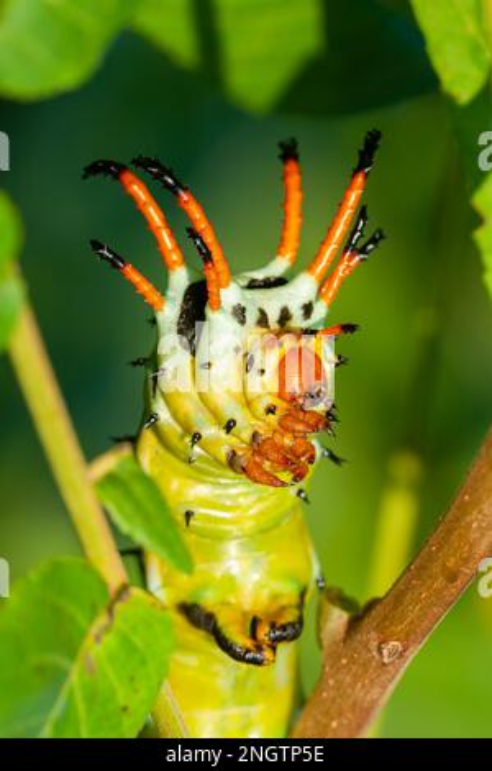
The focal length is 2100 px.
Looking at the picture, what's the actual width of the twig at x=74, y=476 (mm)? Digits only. 4
